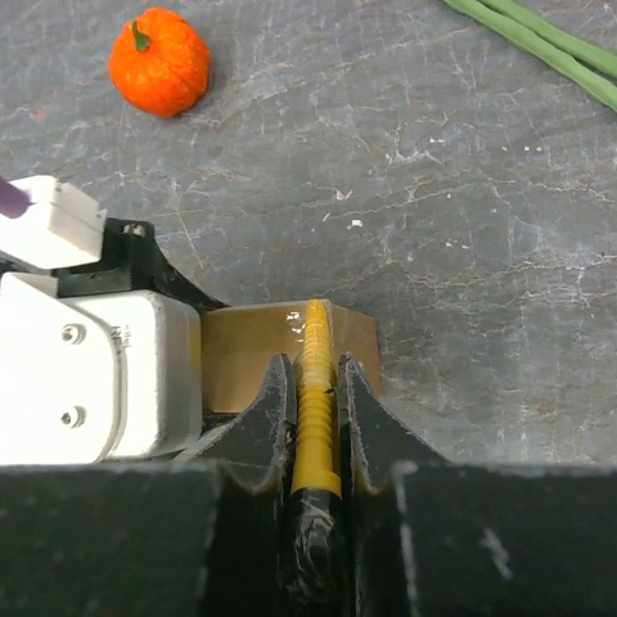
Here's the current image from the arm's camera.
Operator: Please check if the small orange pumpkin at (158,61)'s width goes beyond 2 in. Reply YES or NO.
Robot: YES
